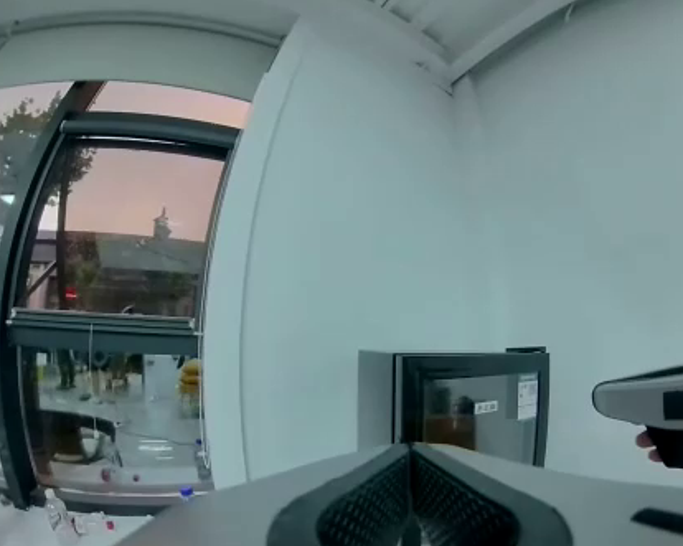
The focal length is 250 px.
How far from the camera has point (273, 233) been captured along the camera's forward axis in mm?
769

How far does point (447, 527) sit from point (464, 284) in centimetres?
104.7

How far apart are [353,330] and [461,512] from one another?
2.392 ft

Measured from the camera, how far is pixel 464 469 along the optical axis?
63 mm

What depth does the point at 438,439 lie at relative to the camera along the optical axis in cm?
35.0

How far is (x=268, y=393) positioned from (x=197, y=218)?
0.718 m

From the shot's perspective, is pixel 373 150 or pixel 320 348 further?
pixel 373 150

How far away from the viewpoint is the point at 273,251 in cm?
75.8

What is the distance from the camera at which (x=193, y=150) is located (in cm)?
100.5

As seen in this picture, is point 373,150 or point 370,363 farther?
point 373,150

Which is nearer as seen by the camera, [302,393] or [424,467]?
[424,467]

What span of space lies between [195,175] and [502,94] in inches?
60.25

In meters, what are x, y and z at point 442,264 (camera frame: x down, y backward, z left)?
(-0.042, -0.960, -0.407)

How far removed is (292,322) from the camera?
0.725 metres

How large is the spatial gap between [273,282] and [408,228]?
21.02 inches

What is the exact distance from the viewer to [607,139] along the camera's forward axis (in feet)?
1.891

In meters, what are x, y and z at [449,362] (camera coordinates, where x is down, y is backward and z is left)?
(0.153, -0.383, -0.184)

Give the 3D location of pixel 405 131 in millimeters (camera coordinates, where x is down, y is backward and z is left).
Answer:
(-661, -1073, -262)

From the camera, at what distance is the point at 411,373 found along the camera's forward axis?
0.376 m

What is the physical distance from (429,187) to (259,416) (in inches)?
42.21

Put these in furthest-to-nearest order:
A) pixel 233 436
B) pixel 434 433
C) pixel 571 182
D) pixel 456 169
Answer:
pixel 456 169 > pixel 571 182 > pixel 233 436 > pixel 434 433

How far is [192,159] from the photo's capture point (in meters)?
1.002

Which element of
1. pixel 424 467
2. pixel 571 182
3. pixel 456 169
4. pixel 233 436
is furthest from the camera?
pixel 456 169
